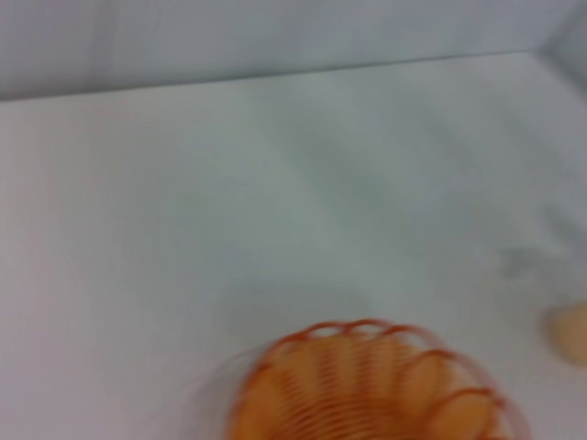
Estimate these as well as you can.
Query: the depth at pixel (x=282, y=271)?
Result: Roughly 17.3 inches.
Query: the depth at the basket at (x=367, y=390)?
Result: Roughly 15.8 inches.
Query: the depth at the pastry at (x=570, y=333)?
Result: Roughly 19.7 inches.
Query: the depth at pixel (x=216, y=186)?
Result: Roughly 18.4 inches.
Query: the depth at pixel (x=466, y=80)?
Result: Roughly 31.1 inches.
Query: the depth at pixel (x=503, y=316)?
Result: Roughly 19.9 inches.
Query: Work out how far pixel (x=221, y=248) is from the camera's viewpoint.
Result: Roughly 16.9 inches.
Query: Estimate the camera's range to pixel (x=135, y=269).
Result: Roughly 15.5 inches.
